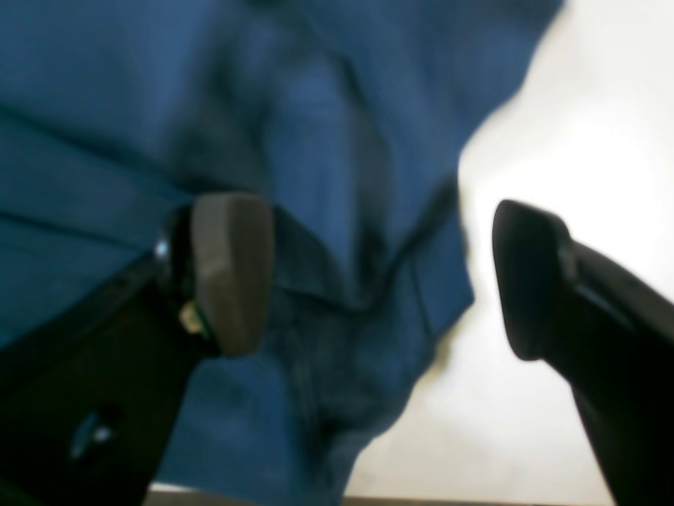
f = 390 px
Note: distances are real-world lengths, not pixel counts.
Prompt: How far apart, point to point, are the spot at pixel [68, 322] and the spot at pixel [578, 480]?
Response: 17.8 cm

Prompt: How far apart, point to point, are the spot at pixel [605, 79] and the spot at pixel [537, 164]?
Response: 3.4 cm

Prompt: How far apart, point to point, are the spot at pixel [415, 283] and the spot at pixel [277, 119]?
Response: 5.8 cm

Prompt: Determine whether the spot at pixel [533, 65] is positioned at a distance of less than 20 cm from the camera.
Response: Yes

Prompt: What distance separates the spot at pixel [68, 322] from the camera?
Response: 6.7 cm

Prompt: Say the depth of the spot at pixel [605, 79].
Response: 11.4 cm

